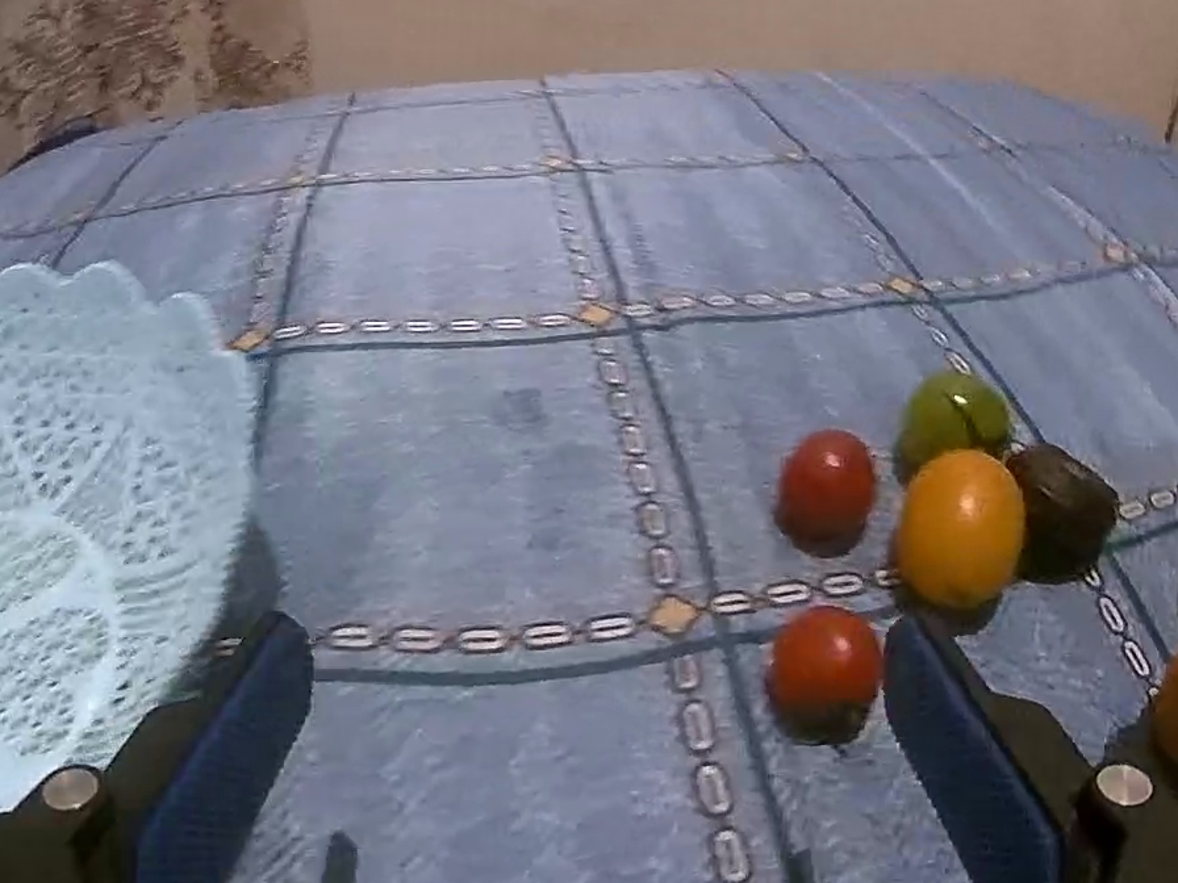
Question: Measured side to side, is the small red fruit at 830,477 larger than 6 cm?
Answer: Nope

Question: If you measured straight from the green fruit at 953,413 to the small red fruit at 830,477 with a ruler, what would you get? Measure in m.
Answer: Just about 0.046 m.

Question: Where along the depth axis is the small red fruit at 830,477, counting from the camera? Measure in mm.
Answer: 207 mm.

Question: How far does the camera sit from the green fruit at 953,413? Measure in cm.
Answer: It's 21.7 cm away.

